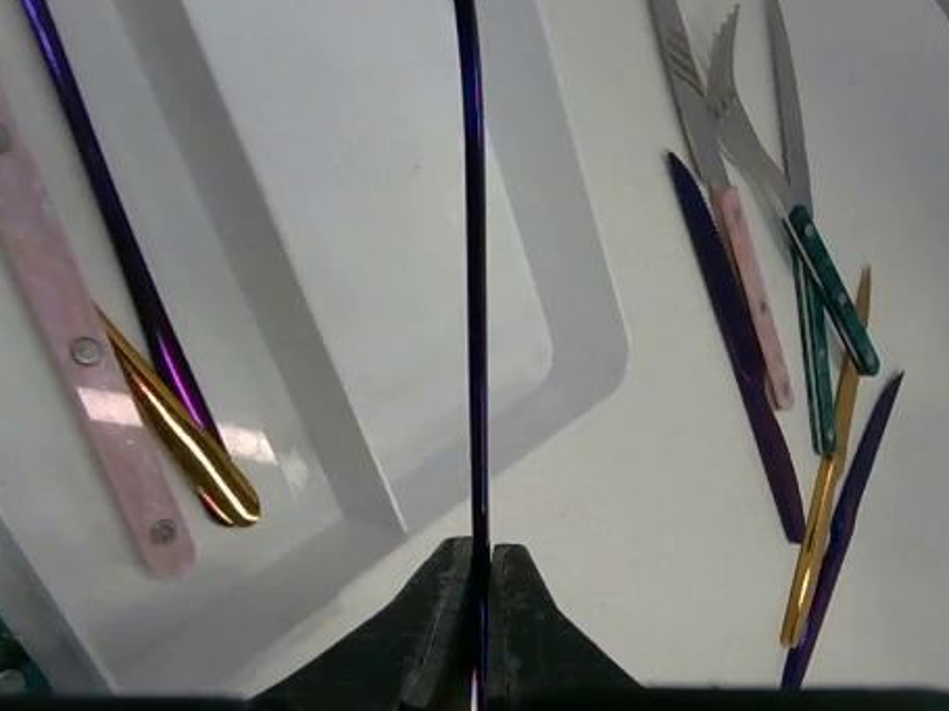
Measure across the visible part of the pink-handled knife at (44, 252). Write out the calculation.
Real size ~ 1.2 cm
Opposite edges: (12, 267), (65, 243)
Size in pixels = sqrt((65 - 12)**2 + (267 - 243)**2) = 58 px
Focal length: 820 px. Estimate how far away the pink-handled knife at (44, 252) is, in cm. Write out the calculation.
Depth = focal length * real size / size in pixels = 820 * 1.2 / 58 = 17.0 cm
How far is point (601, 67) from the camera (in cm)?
30.2
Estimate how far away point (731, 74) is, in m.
0.349
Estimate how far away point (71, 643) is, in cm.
19.2
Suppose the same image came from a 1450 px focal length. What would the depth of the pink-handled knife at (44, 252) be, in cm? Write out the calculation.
Depth = focal length * real size / size in pixels = 1450 * 1.2 / 58 = 30.0 cm
